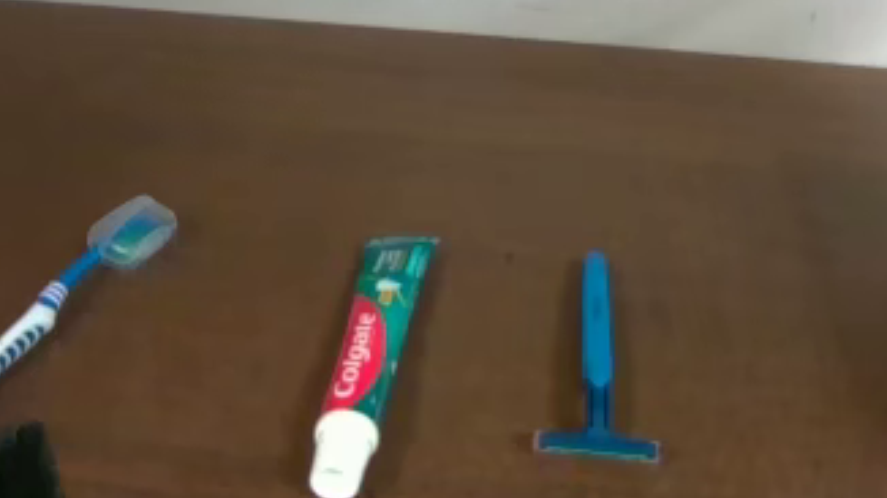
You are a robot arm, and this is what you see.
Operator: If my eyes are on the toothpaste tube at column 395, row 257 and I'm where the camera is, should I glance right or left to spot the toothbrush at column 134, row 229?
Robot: left
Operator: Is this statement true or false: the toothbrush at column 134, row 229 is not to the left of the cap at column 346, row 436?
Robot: false
